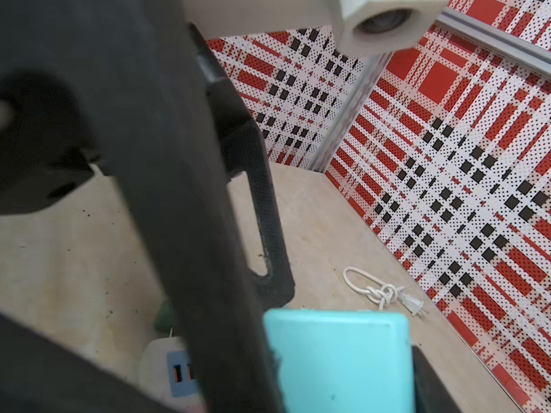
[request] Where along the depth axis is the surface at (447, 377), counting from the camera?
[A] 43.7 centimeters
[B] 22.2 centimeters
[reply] A
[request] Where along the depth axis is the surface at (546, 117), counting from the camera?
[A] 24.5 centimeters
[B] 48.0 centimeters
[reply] B
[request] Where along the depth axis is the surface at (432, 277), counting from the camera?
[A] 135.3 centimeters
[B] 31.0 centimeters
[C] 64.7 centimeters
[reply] C
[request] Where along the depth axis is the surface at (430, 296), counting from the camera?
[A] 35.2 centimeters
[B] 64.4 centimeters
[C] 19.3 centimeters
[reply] B
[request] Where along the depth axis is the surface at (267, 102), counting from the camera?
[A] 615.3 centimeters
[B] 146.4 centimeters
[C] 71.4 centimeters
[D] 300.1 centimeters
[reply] C
